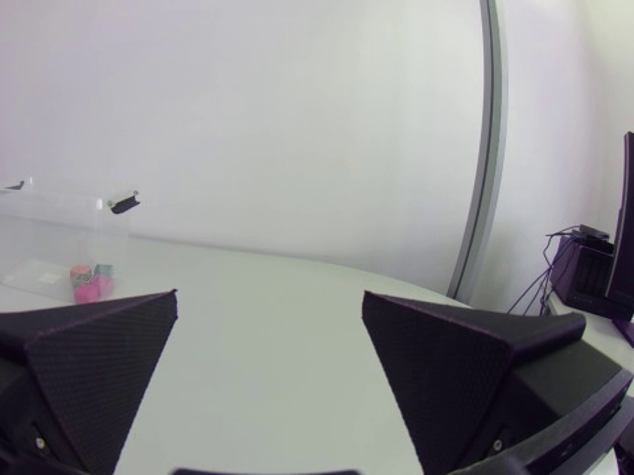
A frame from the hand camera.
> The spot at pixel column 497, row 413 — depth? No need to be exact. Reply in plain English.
The distance between the lens and the spot at pixel column 497, row 413 is 4 cm.
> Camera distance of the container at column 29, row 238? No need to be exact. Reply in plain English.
The range from the camera to the container at column 29, row 238 is 29 cm.
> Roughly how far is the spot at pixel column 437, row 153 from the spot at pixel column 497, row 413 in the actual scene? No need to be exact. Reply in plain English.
The estimated distance from the spot at pixel column 497, row 413 to the spot at pixel column 437, row 153 is 92 cm.
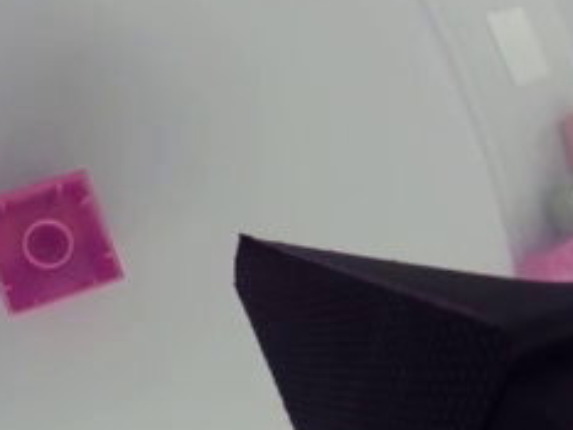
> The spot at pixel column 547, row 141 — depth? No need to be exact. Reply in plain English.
The distance between the lens and the spot at pixel column 547, row 141 is 27 cm.
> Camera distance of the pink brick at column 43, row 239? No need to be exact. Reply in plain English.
The range from the camera to the pink brick at column 43, row 239 is 14 cm.
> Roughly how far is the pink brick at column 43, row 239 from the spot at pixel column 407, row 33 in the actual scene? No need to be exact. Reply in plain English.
The estimated distance from the spot at pixel column 407, row 33 to the pink brick at column 43, row 239 is 18 cm.
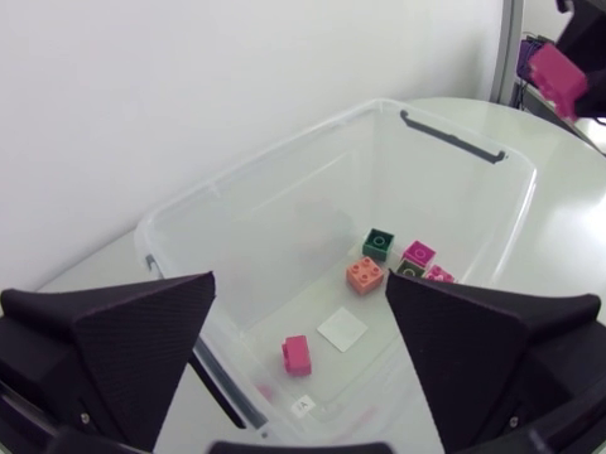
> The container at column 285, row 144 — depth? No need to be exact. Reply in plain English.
The distance between the lens and the container at column 285, row 144 is 23 cm.
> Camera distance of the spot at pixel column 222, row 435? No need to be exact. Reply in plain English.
The range from the camera to the spot at pixel column 222, row 435 is 22 cm.
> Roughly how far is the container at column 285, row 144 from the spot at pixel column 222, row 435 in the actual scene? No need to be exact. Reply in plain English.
The estimated distance from the spot at pixel column 222, row 435 to the container at column 285, row 144 is 28 cm.
